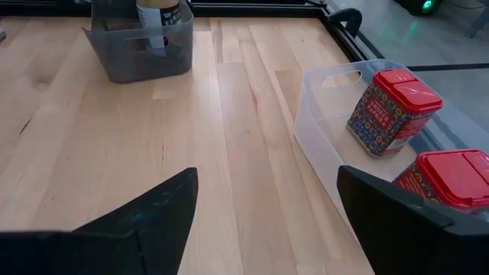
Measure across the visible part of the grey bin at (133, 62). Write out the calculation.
True size ≈ 12.7 cm
Edge pixels: (89, 41), (192, 41)
Size in pixels = 192 − 89 = 103 px
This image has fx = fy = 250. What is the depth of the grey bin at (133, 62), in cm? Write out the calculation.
Distance from the camera = focal length × true size / size in pixels = 250 × 12.7 / 103 = 30.8 cm
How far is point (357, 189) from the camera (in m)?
0.091
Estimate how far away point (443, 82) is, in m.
1.887
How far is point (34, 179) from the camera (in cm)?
25.7
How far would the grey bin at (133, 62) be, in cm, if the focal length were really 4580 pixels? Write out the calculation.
Distance from the camera = focal length × true size / size in pixels = 4580 × 12.7 / 103 = 564.7 cm
